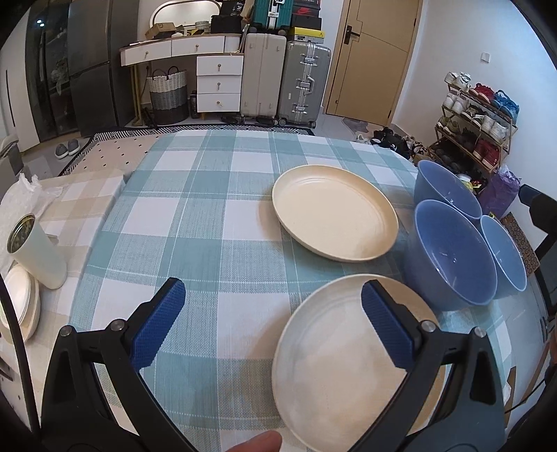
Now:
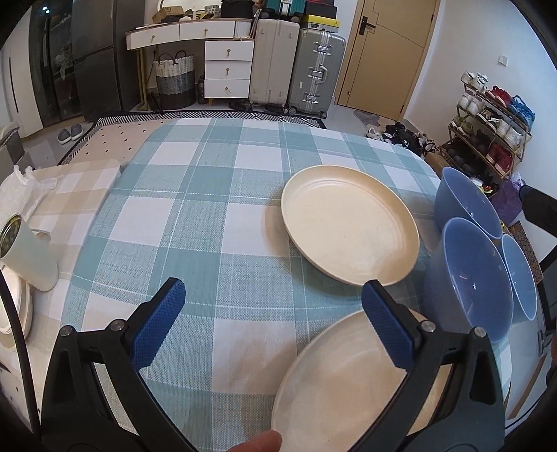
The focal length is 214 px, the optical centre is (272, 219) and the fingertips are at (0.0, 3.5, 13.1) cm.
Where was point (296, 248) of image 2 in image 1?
[287, 233]
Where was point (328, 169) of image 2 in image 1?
[312, 168]
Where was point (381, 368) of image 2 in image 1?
[373, 344]
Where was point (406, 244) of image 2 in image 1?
[386, 228]
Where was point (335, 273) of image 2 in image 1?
[324, 251]
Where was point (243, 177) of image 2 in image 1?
[238, 178]
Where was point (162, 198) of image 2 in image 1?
[168, 197]
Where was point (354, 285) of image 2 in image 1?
[341, 261]
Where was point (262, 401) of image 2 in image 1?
[262, 363]
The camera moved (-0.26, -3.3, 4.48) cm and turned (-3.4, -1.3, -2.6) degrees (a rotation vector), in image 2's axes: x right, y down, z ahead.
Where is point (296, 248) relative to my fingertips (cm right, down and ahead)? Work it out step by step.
Match in image 1: (287, 233)
Lens distortion: small
Without the rotation = (287, 233) rotated by (3.4, 1.3, 2.6) degrees = (291, 221)
Disparity in y = 221 - 248 = -27 px
Pixels from centre = 221 - 219 = 2 px
Depth = (focal length * move down - pixels from centre * move ahead) / disparity = (214 * (-3.3) - 2 * 4.48) / (-27) = (-706.2 - 8.96) / (-27) = -715.16 / (-27) = 26.5 cm
Right of the camera = (x - centre x) * depth / focal length = (296 - 272) * 26.5 / 214 = 3.0 cm
Down from the camera = (y - centre y) * depth / focal length = (248 - 219) * 26.5 / 214 = 3.6 cm
Offset = (right, down, depth) - fingertips = (3.0, 3.6, 26.5) - (0.0, 3.5, 13.1) = (3.0, 0.1, 13.4) cm
Would the fingertips close on that exact spot? no
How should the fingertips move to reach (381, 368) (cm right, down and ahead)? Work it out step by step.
Match in image 1: (373, 344)
Lens distortion: too large to triangulate
Depth by eye: about 16.7 cm
Right of the camera: about 11.8 cm
Down from the camera: about 16.2 cm
Offset = (right, down, depth) - fingertips = (11.8, 16.2, 16.7) - (0.0, 3.5, 13.1) = (11.8, 12.7, 3.6) cm
Would the fingertips close on that exact spot? no
